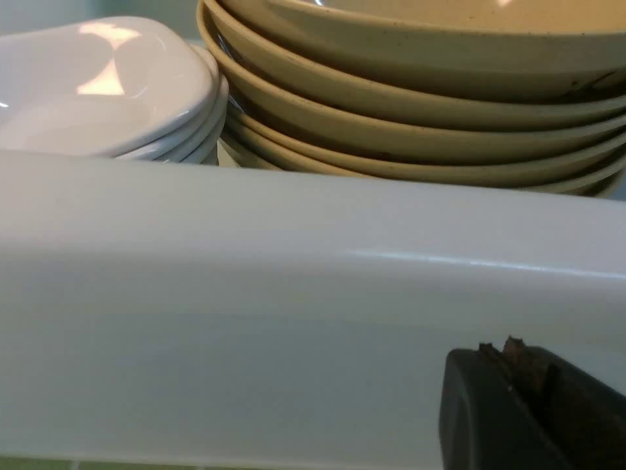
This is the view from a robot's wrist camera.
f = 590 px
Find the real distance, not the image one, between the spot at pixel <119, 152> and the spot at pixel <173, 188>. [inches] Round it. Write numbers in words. Three inches.
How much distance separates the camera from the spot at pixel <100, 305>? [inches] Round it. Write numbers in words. Six inches.
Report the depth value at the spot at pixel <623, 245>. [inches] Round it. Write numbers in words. Six inches.
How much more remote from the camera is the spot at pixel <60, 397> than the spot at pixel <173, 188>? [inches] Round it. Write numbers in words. One inch.
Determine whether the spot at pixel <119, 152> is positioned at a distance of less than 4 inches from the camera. No.
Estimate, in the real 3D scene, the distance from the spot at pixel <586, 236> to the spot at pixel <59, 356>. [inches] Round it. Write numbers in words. Six inches.
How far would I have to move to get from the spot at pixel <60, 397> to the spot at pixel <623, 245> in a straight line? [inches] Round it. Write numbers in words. Six inches.
